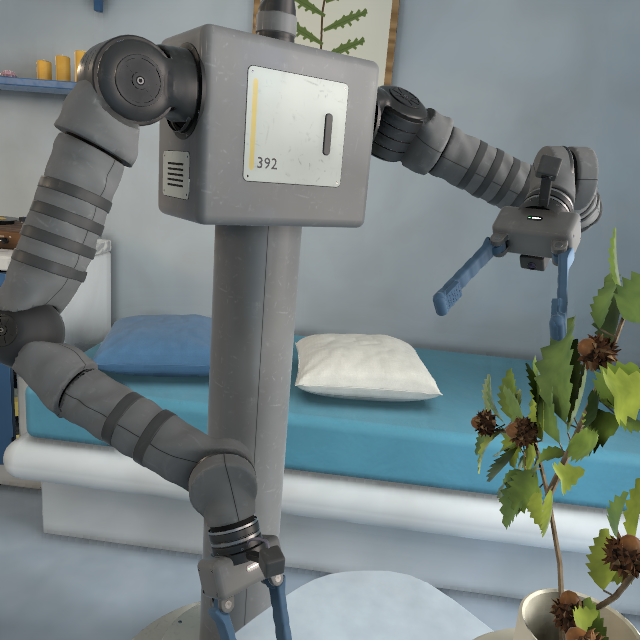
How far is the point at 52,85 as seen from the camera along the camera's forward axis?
2.003 metres

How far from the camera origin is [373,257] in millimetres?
2216

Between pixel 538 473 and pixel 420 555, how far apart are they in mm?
422

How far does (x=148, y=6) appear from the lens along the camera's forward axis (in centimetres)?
209.2

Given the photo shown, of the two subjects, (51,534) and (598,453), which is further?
(51,534)

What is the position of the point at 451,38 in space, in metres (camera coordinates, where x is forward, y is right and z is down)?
(2.015, 0.450, -0.962)

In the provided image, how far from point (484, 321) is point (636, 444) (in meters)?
0.796

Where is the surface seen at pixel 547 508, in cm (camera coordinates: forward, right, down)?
(67.4, 26.0, 21.5)

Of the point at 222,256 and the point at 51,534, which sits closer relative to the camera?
the point at 222,256

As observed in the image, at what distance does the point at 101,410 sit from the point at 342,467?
0.909m

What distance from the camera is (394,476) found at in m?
1.528

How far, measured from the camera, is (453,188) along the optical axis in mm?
2129

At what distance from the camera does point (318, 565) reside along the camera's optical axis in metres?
1.701

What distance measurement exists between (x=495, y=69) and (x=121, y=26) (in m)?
1.333

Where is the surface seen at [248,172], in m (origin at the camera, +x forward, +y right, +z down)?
(0.875, -0.106, -0.219)

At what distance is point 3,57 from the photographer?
7.169ft

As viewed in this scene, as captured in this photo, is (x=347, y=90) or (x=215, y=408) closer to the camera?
(x=347, y=90)

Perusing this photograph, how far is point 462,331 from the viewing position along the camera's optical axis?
2.247m

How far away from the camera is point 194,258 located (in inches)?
90.09

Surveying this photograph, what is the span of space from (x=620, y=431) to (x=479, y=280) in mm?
777

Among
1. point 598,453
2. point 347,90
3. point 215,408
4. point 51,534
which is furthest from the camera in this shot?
point 51,534

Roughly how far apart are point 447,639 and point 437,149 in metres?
0.797

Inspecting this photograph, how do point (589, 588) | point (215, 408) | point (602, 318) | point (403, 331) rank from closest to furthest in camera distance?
point (602, 318)
point (215, 408)
point (589, 588)
point (403, 331)
